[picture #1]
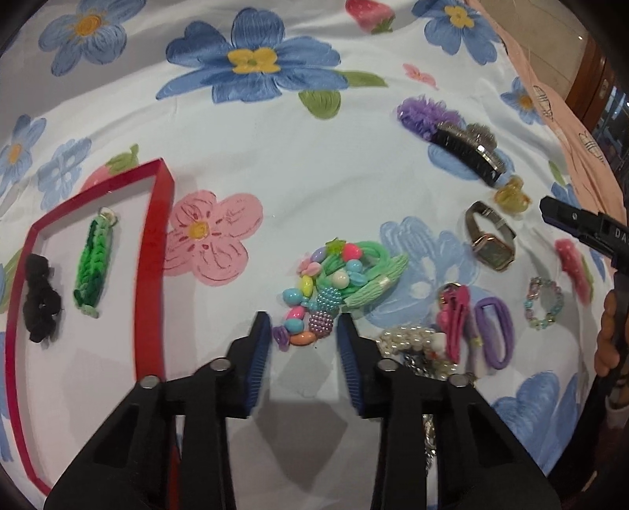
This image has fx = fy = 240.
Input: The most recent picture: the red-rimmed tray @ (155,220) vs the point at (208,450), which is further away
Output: red-rimmed tray @ (155,220)
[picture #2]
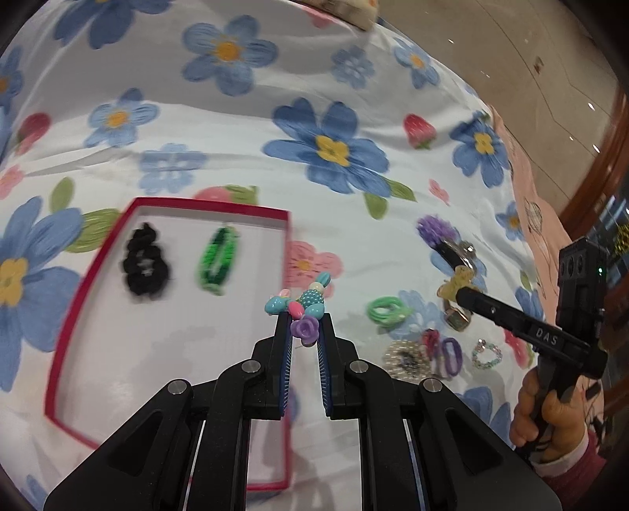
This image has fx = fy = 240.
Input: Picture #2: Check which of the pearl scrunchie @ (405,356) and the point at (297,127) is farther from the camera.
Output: point at (297,127)
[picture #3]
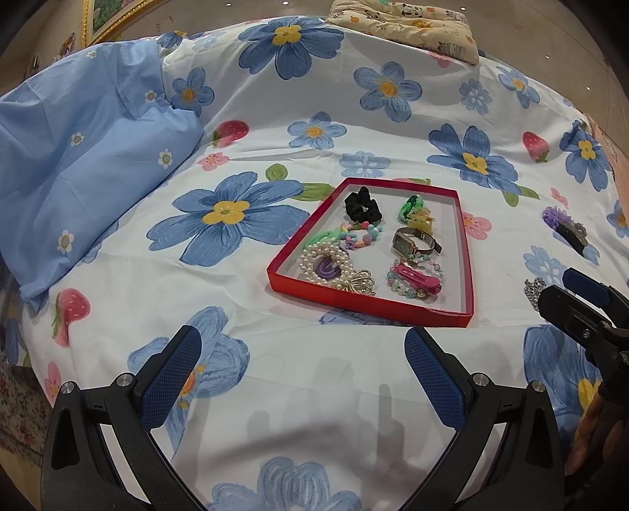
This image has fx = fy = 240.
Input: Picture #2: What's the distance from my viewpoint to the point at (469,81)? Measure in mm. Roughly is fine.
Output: 600
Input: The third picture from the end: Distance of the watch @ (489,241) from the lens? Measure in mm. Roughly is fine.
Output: 146
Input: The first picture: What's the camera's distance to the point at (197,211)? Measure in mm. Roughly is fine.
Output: 164
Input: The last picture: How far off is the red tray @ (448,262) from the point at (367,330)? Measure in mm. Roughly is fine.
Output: 171
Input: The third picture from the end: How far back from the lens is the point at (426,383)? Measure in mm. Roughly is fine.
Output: 69
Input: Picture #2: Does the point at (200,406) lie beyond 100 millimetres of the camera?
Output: no
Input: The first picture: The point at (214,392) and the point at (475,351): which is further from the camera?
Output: point at (475,351)
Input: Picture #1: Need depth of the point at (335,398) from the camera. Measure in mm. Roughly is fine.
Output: 112
